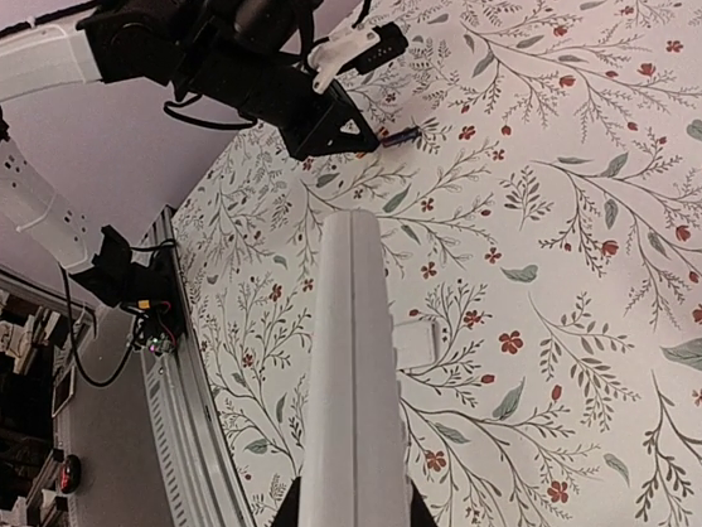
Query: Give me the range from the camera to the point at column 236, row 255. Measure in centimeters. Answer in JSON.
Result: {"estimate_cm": 52.5}
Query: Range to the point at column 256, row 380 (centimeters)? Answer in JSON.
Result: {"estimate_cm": 41.3}
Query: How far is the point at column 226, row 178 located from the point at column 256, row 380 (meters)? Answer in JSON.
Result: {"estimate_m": 0.344}
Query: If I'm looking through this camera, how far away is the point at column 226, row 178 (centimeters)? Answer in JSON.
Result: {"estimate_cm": 63.3}
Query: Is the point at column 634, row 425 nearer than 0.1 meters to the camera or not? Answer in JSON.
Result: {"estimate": false}
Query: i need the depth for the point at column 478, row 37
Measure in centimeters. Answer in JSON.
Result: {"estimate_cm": 41.5}
